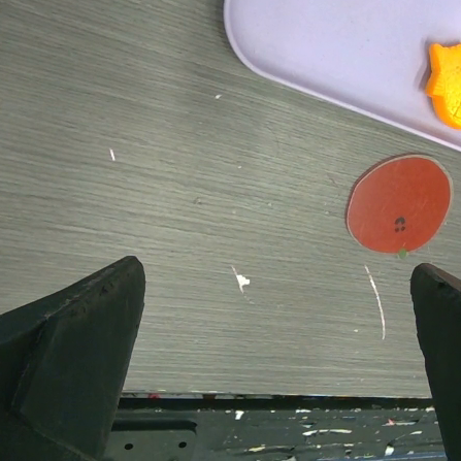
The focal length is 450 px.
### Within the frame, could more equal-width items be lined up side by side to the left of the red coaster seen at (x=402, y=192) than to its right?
Yes

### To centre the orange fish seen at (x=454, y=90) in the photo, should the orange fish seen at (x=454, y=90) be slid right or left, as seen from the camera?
Left

